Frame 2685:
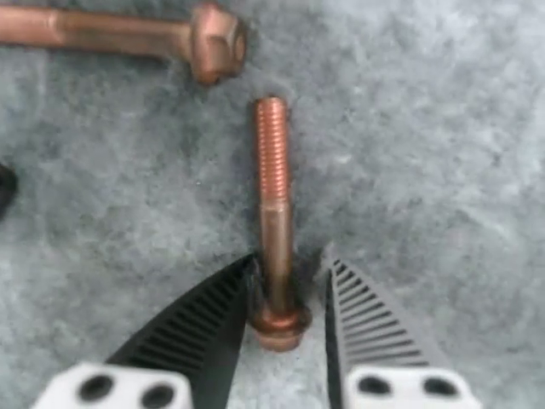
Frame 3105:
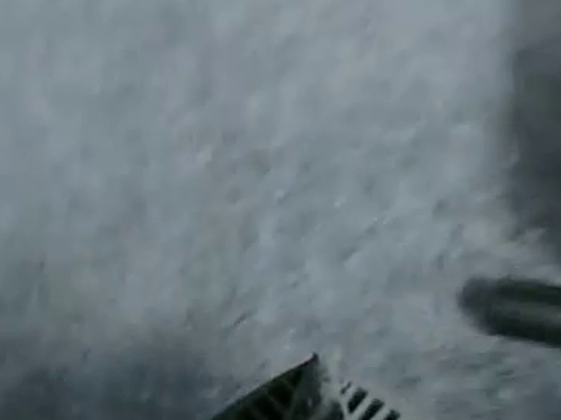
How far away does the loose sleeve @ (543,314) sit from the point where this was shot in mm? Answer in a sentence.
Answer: From the viewpoint of this photo, the loose sleeve @ (543,314) is 193 millimetres away.
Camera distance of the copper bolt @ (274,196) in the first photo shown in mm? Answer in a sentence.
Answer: In camera coordinates, the copper bolt @ (274,196) in the first photo shown has a depth of 107 millimetres.
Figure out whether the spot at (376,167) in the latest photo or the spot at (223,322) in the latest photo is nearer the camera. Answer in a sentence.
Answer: Comparing the spot at (223,322) in the latest photo with the spot at (376,167) in the latest photo, the nearer to the camera is the spot at (223,322) in the latest photo.
